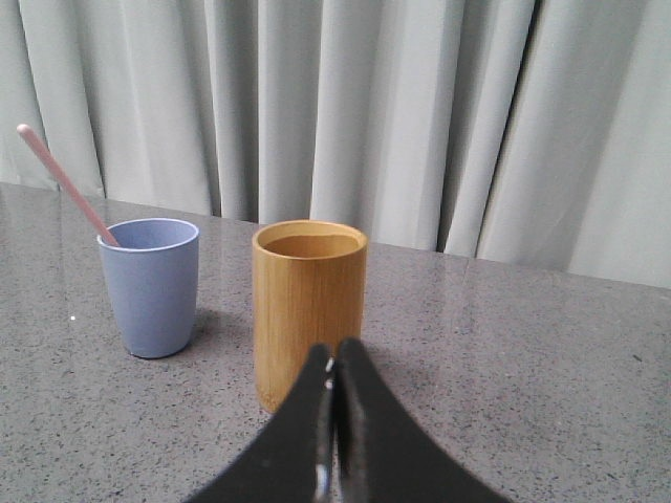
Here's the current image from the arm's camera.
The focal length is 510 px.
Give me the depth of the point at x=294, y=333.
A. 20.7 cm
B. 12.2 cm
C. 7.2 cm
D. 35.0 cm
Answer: D
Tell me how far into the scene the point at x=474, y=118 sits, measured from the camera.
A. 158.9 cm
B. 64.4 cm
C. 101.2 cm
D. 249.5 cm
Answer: B
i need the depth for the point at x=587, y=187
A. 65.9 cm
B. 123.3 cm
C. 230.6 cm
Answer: A
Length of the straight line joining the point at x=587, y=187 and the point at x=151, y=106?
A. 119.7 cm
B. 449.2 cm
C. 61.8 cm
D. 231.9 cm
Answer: C
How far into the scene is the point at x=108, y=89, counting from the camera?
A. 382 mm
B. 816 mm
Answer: B
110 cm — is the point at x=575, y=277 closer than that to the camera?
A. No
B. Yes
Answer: B
